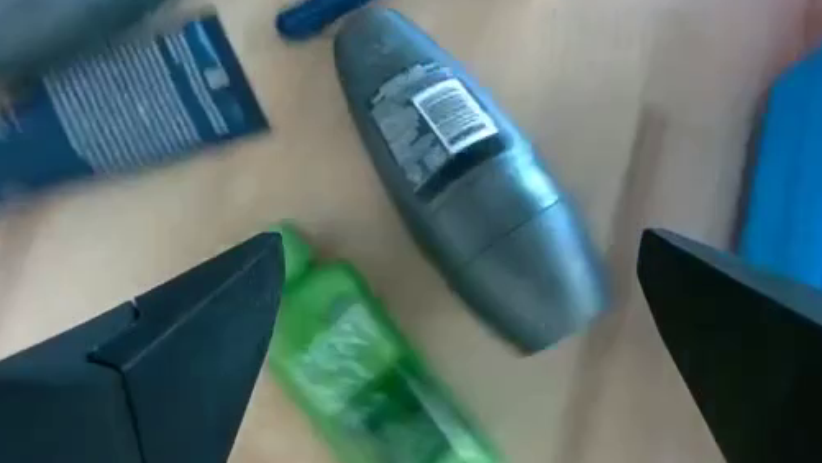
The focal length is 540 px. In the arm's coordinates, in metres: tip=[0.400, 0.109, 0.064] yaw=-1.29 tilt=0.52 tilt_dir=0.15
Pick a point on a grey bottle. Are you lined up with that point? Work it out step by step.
Grey bottle: at (486, 210)
Where the gripper would land: (454, 260)
Error right in the picture ≈ 0.008 m
Error up in the picture ≈ 0.013 m
Picture right, in the arm's axes = (cos(yaw), sin(yaw)) = (cos(-1.29), sin(-1.29)) = (0.277, -0.961)
Picture up, in the arm's axes = (-sin(yaw), cos(yaw)) = (0.961, 0.277)
Move = error right × picture right + error up × picture up = 0.008 × (0.277, -0.961) + 0.013 × (0.961, 0.277) = (0.015, -0.004) m
Goal = tip + move = (0.400, 0.109) + (0.015, -0.004) = (0.415, 0.105) m
Distance to move = √(0.015² + (-0.004)²) = 0.016 m
Lined up (within 0.02 m)? 0.016 < 0.02, so yes
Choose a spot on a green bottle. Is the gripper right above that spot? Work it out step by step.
Green bottle: at (348, 368)
Where the gripper would land: (454, 260)
Error right in the picture ≈ -0.028 m
Error up in the picture ≈ -0.029 m
Picture right, in the arm's axes = (cos(yaw), sin(yaw)) = (cos(-1.29), sin(-1.29)) = (0.277, -0.961)
Picture up, in the arm's axes = (-sin(yaw), cos(yaw)) = (0.961, 0.277)
Move = error right × picture right + error up × picture up = -0.028 × (0.277, -0.961) + (-0.029) × (0.961, 0.277) = (-0.036, 0.019) m
Goal = tip + move = (0.400, 0.109) + (-0.036, 0.019) = (0.364, 0.128) m
Distance to move = √((-0.036)² + 0.019²) = 0.041 m
Lined up (within 0.02 m)? 0.041 ≥ 0.02, so no
